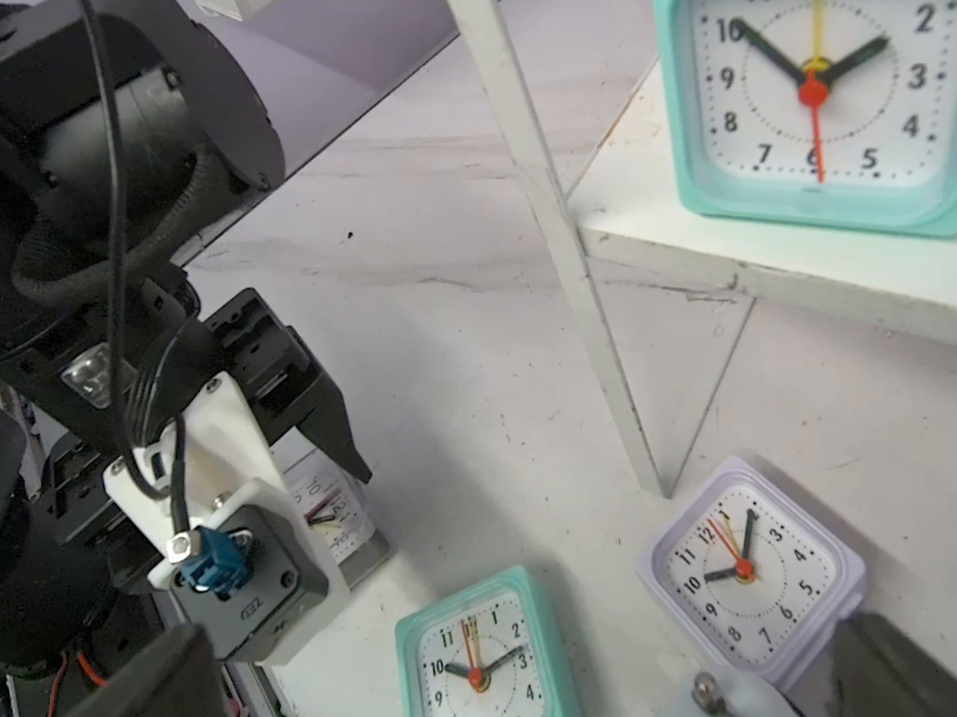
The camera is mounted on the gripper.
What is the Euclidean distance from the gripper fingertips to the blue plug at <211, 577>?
Around 13.7cm
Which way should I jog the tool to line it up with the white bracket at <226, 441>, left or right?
Left
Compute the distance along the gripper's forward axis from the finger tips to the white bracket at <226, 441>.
Around 11.7cm
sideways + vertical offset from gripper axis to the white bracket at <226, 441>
10.5cm to the left / 5.9cm down
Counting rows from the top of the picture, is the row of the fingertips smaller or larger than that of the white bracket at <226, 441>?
Larger
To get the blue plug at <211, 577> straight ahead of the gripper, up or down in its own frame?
Down
